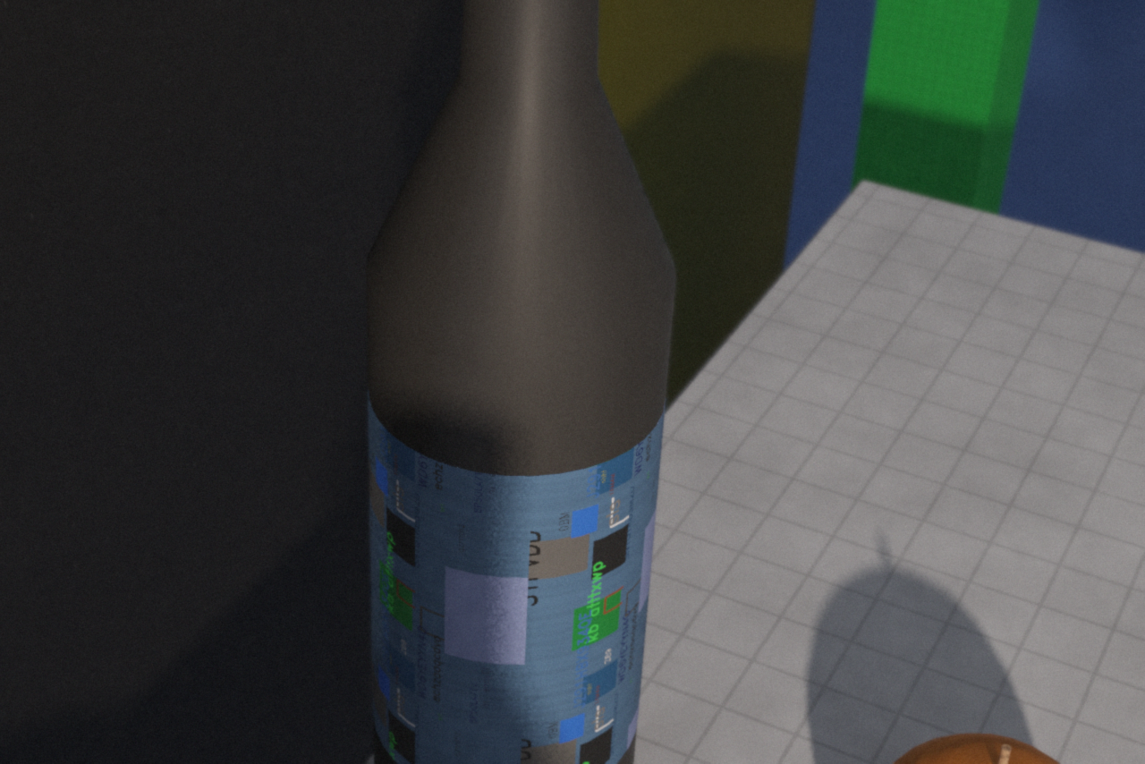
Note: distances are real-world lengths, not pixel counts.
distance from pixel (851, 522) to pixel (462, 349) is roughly 291 mm
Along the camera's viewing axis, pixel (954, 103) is 1615 mm out.
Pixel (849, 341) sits 804 mm from the camera.
